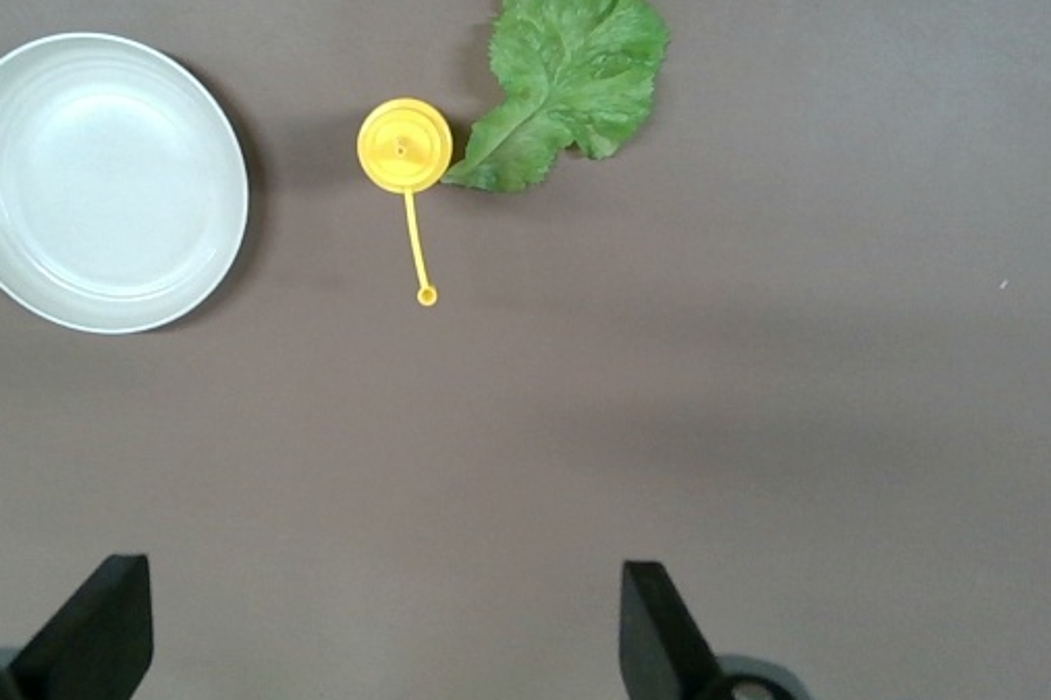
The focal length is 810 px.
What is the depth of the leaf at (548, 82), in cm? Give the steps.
True span ≈ 10.5 cm
Edge pixels: (491, 65), (648, 114)
Apparent span = √((648 − 491)² + (114 − 65)²) = 164 px
Depth = focal length × true span / apparent span = 810 × 10.5 / 164 = 51.9 cm
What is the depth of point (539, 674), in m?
0.634
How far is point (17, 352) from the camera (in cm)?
57.9
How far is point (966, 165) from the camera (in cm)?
53.9
